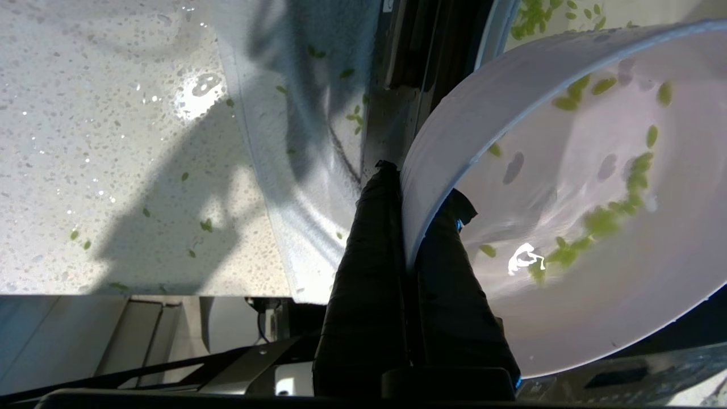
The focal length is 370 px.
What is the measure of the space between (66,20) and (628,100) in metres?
0.320

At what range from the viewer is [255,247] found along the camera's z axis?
0.358 metres

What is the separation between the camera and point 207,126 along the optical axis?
29.5cm

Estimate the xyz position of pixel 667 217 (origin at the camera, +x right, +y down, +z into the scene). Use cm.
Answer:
(11.9, 0.3, 14.3)

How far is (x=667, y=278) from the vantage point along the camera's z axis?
144mm

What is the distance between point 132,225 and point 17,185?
3.16 inches

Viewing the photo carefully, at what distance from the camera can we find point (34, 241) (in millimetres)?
297

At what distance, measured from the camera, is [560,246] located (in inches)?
6.37

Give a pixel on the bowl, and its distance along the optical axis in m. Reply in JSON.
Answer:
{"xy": [567, 295], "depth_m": 0.163}

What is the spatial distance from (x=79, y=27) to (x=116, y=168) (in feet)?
0.328

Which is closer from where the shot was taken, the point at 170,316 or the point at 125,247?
the point at 125,247

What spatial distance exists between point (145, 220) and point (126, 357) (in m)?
1.025

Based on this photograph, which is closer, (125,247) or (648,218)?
(648,218)

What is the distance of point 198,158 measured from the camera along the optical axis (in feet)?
0.999

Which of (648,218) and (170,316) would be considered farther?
(170,316)

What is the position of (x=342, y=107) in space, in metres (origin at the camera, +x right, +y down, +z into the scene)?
(-0.017, -0.086, 0.311)

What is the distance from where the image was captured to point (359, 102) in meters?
0.311

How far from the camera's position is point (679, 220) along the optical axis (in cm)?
14.1
